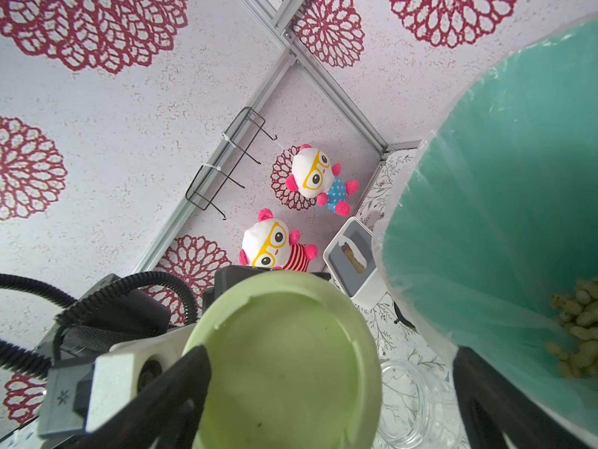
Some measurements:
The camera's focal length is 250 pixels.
Q1. What's the left-right and up-down distance between where the gripper is pointing and the teal bin at (539,176)? Reply in plain English.
A1. 19.2 cm right and 1.7 cm up, roughly.

Q2. What's the remaining forward stroke to the teal bin at (539,176)? Reply in plain English.
A2. 16.6 cm more.

